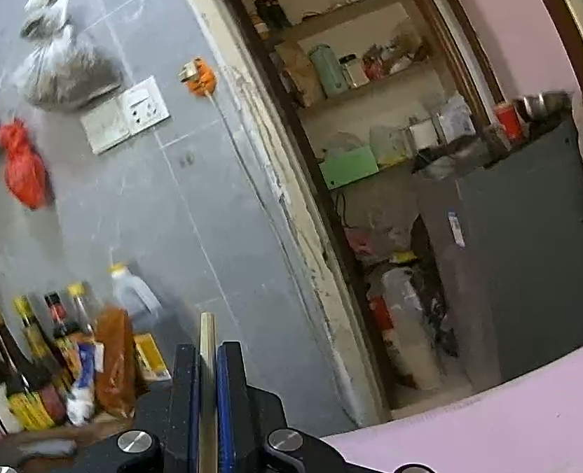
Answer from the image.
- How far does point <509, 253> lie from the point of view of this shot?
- Approx. 105.1 cm.
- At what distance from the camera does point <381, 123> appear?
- Approx. 200.0 cm.
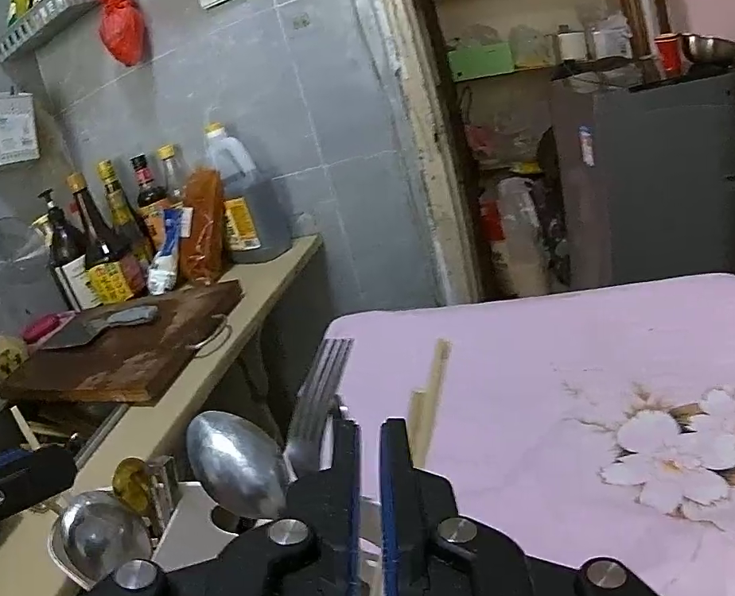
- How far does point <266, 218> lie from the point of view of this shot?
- Approx. 81.5 cm.
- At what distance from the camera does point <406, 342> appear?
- Approx. 48.6 cm.
